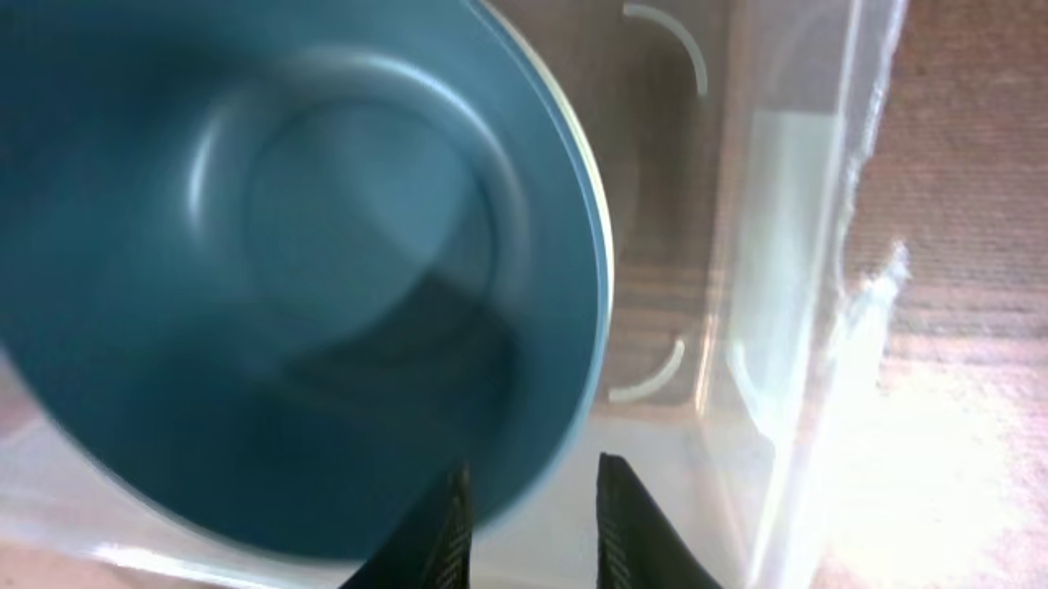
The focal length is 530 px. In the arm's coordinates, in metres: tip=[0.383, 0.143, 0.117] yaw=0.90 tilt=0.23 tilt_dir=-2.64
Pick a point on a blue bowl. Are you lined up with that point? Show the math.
Blue bowl: at (307, 242)
Spot straight below the gripper: (588, 279)
Offset right in the image: about -0.101 m
Offset up in the image: about 0.016 m
Image right, in the arm's axes = (cos(yaw), sin(yaw)) = (cos(0.90), sin(0.90)) = (0.622, 0.783)
Image up, in the arm's axes = (-sin(yaw), cos(yaw)) = (-0.783, 0.622)
Move = offset right * image right + offset up * image up = -0.101 * (0.622, 0.783) + 0.016 * (-0.783, 0.622) = (-0.075, -0.069) m
Goal = tip + move = (0.383, 0.143) + (-0.075, -0.069) = (0.308, 0.074) m
Length of the move = sqrt((-0.075)^2 + (-0.069)^2) = 0.102 m
Lined up (within 0.02 m)? 0.102 >= 0.02, so no
